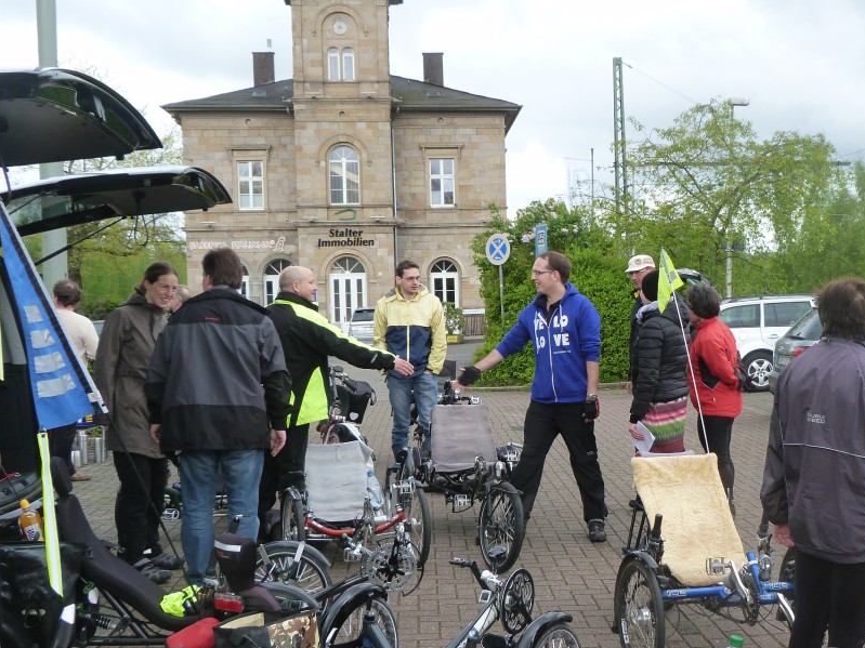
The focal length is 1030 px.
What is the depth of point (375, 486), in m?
6.648
